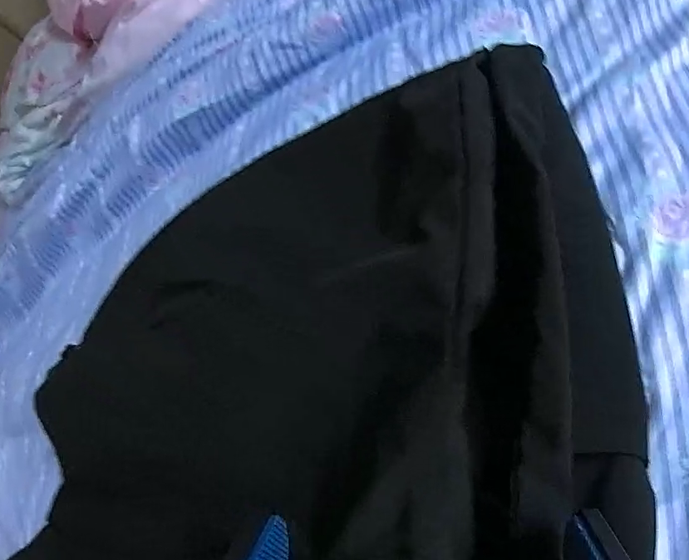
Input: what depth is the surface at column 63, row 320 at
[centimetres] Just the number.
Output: 35.4
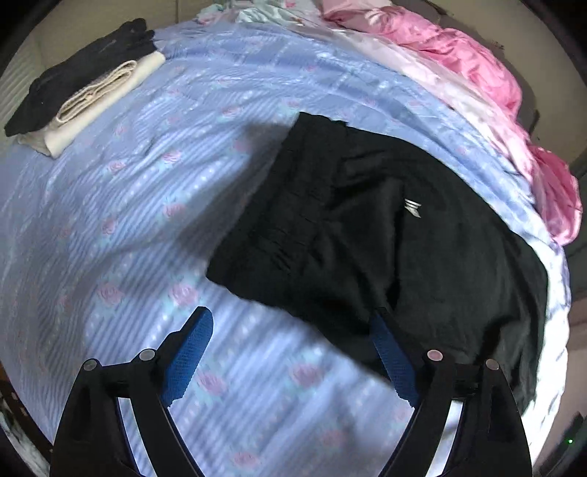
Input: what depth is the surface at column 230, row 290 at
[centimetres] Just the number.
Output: 13.5
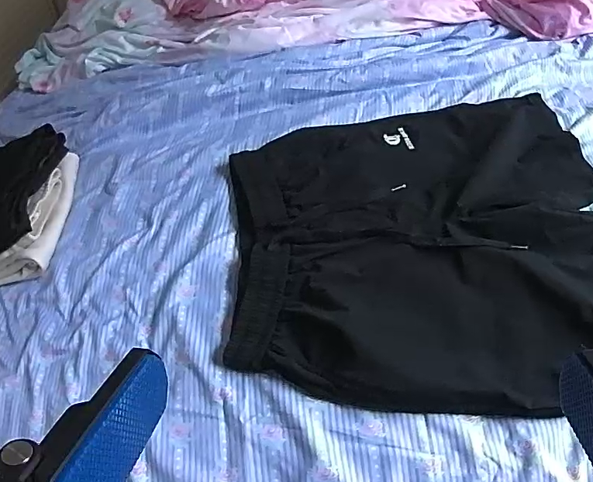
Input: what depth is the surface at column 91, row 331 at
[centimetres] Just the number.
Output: 55.7
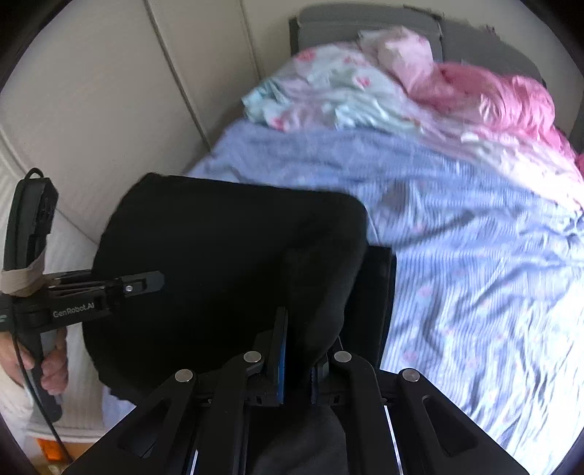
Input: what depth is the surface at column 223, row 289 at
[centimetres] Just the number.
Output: 17.3
